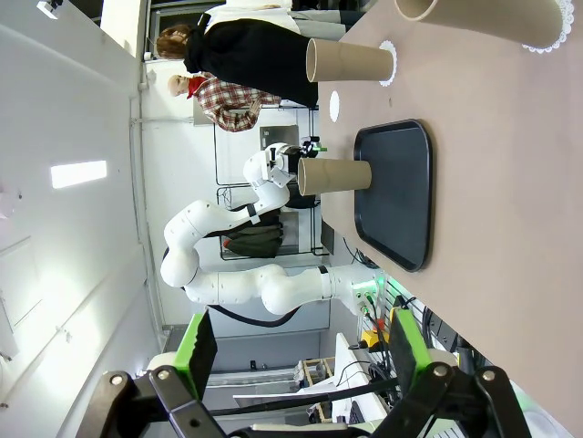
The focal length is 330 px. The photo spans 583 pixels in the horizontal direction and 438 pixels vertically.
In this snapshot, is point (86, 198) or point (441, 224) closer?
point (441, 224)

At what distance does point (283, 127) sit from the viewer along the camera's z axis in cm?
422.0

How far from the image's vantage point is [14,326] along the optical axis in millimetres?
1579

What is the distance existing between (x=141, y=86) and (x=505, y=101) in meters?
4.711

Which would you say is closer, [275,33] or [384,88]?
[384,88]

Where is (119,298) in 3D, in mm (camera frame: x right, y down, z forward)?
(-1785, 766, 3299)

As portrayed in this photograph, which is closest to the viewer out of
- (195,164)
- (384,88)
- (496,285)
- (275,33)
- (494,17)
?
(494,17)

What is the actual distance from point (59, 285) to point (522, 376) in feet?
9.290

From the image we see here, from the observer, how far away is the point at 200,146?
4264 millimetres

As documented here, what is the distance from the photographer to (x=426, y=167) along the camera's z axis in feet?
1.623

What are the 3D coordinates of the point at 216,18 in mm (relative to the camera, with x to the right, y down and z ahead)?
(-426, -1350, 1819)

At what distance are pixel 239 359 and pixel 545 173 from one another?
15.763ft

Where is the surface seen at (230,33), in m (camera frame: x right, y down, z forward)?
(-0.287, -1.083, 1.614)

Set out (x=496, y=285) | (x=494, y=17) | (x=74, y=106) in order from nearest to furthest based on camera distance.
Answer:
(x=494, y=17) < (x=496, y=285) < (x=74, y=106)

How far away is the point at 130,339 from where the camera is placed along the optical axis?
3.448 m

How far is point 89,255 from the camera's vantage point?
9.022ft

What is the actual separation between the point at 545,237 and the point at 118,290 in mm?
3733

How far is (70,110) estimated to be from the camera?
7.917ft

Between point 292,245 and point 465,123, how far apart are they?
4.045 m

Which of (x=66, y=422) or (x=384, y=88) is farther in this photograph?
(x=66, y=422)

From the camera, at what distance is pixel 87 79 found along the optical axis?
2.650 m

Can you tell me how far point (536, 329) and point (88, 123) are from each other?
136.86 inches

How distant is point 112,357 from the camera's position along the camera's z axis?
2951mm
